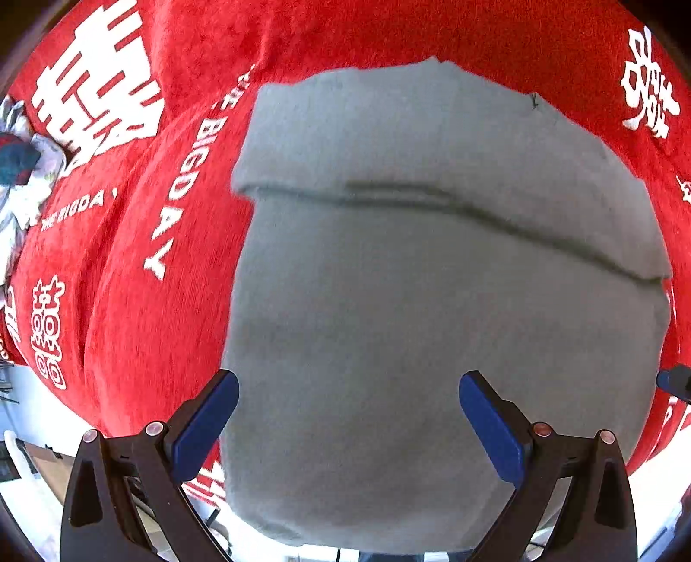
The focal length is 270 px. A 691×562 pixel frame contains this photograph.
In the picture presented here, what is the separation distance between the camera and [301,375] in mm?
137

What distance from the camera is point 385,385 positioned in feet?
0.433

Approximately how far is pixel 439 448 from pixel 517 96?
0.337 meters

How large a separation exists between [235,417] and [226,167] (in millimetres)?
192

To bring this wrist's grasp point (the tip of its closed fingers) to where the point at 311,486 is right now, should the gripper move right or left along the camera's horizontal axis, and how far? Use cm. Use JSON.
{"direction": "left", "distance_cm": 2.0}

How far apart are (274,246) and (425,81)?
21.9cm

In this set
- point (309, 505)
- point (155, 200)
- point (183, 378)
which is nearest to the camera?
point (309, 505)

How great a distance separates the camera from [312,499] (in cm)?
12.1

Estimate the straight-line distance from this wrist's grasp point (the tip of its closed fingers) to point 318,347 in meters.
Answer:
0.020

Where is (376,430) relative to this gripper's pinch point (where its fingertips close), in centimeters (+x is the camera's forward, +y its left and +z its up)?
(-0.4, -1.5, -3.6)

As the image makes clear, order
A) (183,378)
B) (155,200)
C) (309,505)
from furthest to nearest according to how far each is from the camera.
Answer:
(155,200), (183,378), (309,505)

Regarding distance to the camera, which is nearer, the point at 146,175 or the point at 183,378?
the point at 183,378

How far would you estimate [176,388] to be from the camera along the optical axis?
0.154 meters

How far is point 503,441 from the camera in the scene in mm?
65

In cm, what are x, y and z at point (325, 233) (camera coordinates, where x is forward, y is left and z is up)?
(15.7, 1.3, 3.7)

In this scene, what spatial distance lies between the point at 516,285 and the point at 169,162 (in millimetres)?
328

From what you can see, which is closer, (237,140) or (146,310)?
(146,310)

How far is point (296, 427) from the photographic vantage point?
13.1 centimetres

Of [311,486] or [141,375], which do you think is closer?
[311,486]

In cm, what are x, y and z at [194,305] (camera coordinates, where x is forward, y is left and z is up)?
(16.3, 10.7, -0.7)

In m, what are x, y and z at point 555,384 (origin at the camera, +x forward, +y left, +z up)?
(0.118, -0.124, -0.053)

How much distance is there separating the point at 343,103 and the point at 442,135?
0.090m

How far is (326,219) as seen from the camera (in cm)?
16.0

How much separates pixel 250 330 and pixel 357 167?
0.416 feet

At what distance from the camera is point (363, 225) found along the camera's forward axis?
0.156 m

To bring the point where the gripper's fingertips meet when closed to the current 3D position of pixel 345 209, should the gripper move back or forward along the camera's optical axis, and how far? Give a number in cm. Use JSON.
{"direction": "forward", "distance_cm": 3.0}

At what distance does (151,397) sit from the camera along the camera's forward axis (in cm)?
15.6
